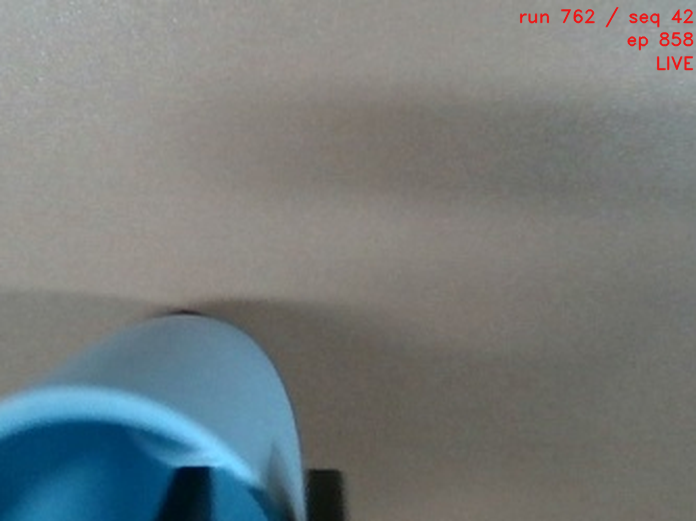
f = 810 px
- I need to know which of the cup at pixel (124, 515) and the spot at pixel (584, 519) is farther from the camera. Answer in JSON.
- {"estimate": "spot at pixel (584, 519)"}
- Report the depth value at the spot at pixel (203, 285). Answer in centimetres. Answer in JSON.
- {"estimate_cm": 24.3}
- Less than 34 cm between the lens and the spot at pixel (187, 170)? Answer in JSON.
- {"estimate": true}
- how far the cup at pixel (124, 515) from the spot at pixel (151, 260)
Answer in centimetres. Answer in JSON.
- {"estimate_cm": 7.3}
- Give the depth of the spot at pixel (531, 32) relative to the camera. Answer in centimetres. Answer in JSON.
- {"estimate_cm": 23.6}
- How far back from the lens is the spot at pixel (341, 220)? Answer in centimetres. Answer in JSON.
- {"estimate_cm": 24.3}
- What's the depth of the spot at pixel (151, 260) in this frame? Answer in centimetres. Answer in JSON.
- {"estimate_cm": 24.0}
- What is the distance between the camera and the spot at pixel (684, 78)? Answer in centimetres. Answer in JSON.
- {"estimate_cm": 24.4}
